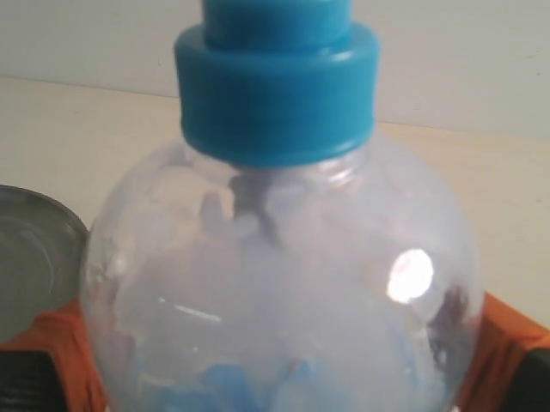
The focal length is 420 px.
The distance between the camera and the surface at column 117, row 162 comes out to 434 mm.
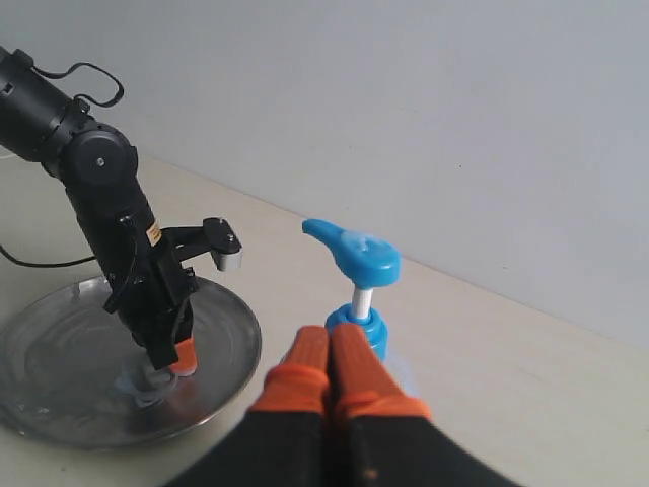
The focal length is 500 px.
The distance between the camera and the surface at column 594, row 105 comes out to 561 mm.
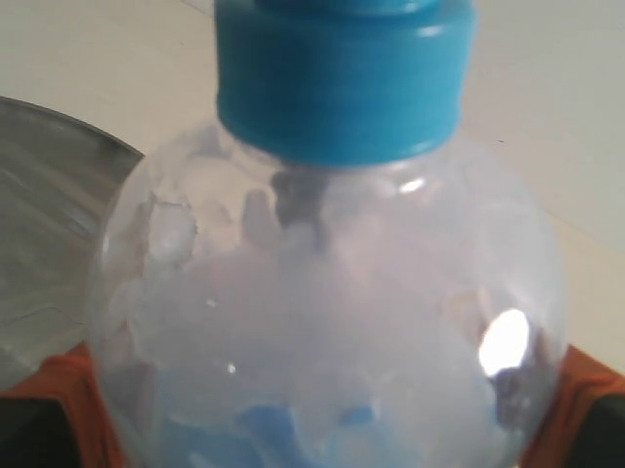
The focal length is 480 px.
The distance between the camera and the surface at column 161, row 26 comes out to 459 mm.
